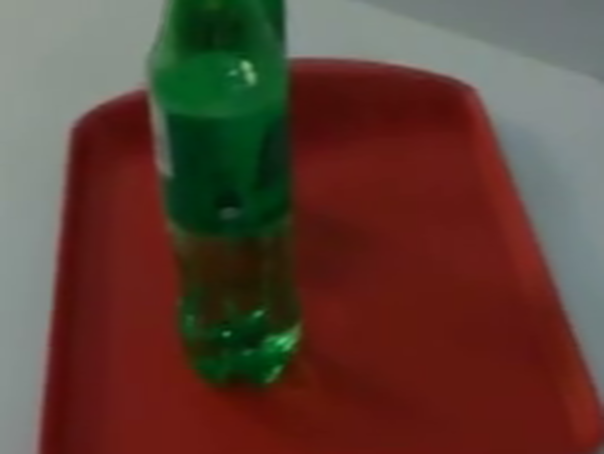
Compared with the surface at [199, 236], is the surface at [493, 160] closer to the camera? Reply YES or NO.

NO

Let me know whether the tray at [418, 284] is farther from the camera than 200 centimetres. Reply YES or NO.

NO

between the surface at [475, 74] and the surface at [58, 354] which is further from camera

The surface at [475, 74]

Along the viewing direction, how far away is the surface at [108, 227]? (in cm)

About 79.2 centimetres

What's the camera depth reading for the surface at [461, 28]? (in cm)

About 96.6 centimetres

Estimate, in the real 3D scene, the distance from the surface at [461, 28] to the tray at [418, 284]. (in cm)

About 29.1 centimetres

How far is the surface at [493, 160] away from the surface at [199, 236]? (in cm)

About 24.5 centimetres

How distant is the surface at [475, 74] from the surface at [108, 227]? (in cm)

About 27.8 centimetres

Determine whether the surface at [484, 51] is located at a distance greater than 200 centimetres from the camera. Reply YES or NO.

NO

